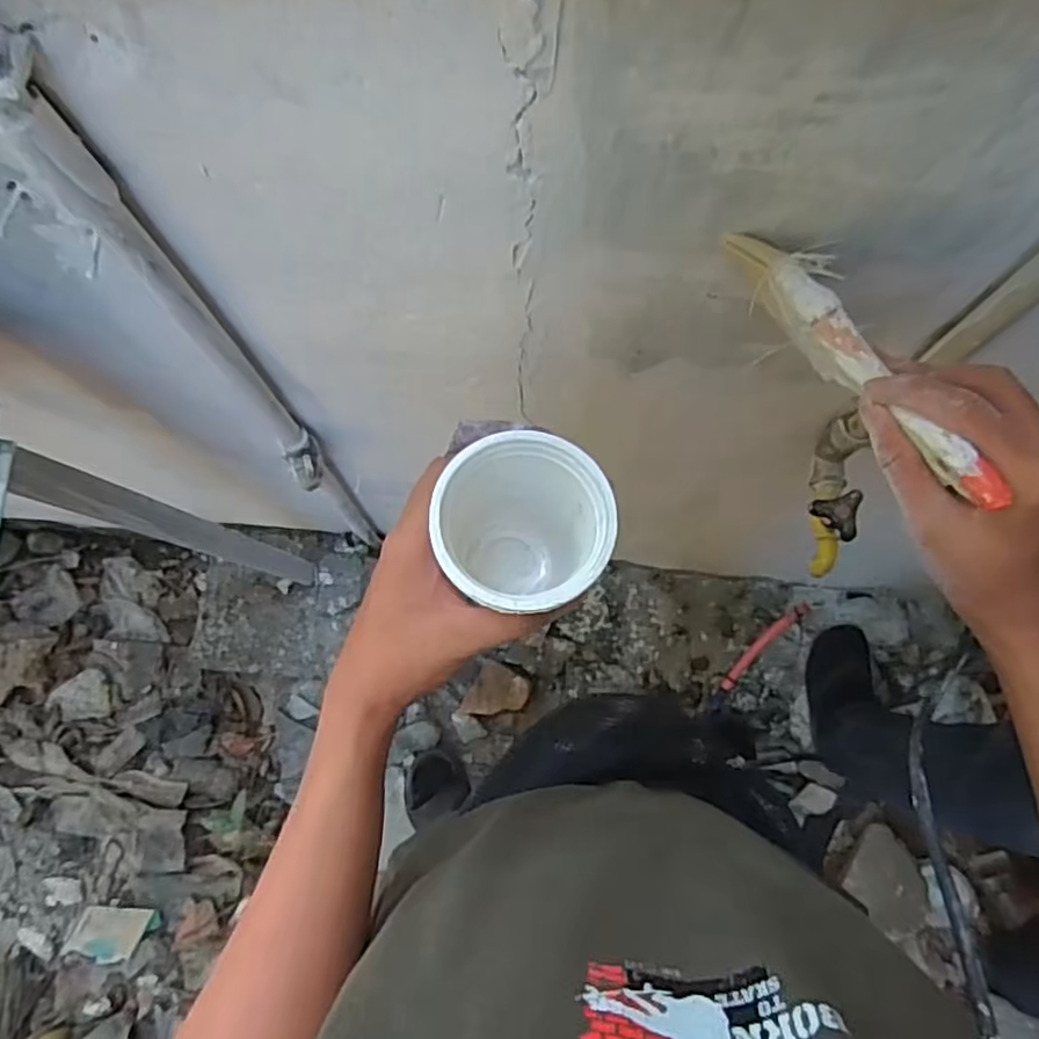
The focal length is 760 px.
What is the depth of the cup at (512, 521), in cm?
42.9
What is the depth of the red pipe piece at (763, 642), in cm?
135.6
